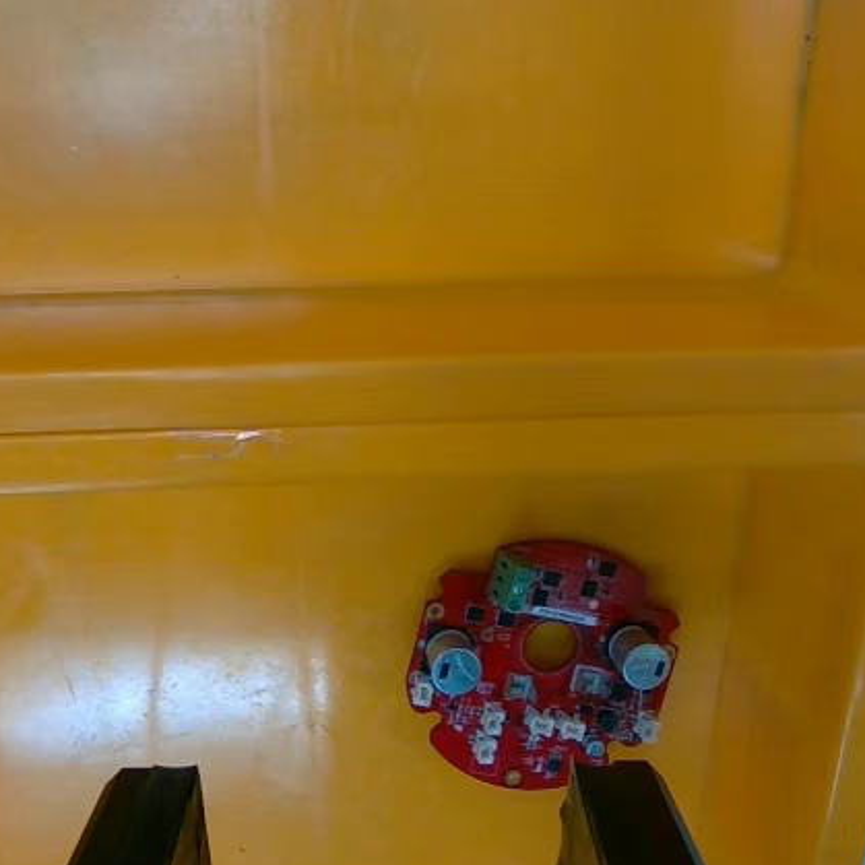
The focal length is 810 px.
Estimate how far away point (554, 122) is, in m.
0.229
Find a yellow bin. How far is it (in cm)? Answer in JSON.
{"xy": [257, 223], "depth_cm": 23.5}
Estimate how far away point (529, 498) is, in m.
0.267
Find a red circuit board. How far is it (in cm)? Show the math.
Location: (508, 719)
Edge pixels: (418, 636), (665, 693)
Apparent size = √((665 - 418)² + (693 - 636)²) = 253 px
Real size ≈ 8.9 cm
Depth = focal length · real size / apparent size = 810 · 8.9 / 253 = 28.5 cm
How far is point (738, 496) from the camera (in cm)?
26.9
